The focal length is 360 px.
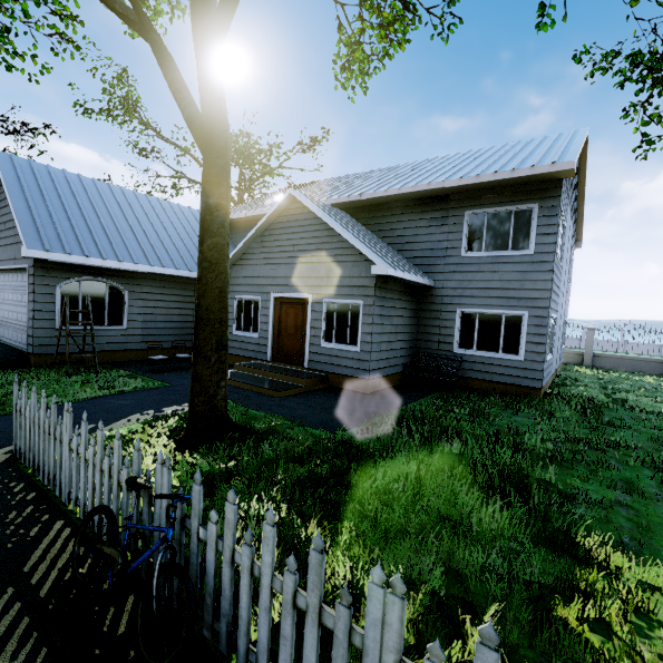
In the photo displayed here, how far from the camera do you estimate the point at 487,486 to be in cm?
437

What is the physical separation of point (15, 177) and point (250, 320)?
8.34 metres

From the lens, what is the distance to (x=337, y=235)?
10.2m

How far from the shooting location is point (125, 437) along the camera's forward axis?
5.74 metres

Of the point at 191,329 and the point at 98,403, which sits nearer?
the point at 98,403

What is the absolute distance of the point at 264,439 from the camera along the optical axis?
5940 millimetres

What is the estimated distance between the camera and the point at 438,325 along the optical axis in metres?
11.5

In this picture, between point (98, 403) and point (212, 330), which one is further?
point (98, 403)

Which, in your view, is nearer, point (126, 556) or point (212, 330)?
point (126, 556)

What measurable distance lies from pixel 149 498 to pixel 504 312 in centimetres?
1004

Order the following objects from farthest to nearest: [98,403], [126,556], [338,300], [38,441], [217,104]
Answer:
[338,300]
[98,403]
[217,104]
[38,441]
[126,556]

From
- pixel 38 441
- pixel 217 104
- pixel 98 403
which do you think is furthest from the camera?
pixel 98 403

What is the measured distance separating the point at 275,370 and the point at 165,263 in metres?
6.10

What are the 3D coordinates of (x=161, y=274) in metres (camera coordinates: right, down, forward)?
(-6.22, -2.08, 13.18)

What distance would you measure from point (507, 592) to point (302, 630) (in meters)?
1.71

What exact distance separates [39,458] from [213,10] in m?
7.02

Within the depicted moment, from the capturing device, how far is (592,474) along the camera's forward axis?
5.25 metres

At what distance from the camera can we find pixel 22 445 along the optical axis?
16.4 ft

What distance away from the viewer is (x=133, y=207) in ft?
46.1

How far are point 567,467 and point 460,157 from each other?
12.9 m

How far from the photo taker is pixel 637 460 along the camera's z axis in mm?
5689

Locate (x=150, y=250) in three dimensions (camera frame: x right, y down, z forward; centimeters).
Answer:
(-649, -293, 1298)

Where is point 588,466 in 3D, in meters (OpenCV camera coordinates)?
(4.06, 2.13, 5.54)
